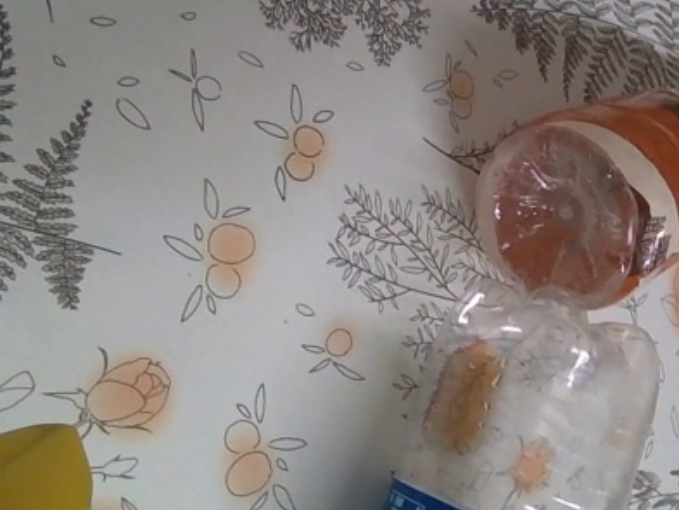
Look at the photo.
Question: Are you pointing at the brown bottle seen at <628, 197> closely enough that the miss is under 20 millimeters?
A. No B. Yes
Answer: A

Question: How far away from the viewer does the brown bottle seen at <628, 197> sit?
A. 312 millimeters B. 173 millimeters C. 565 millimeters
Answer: B

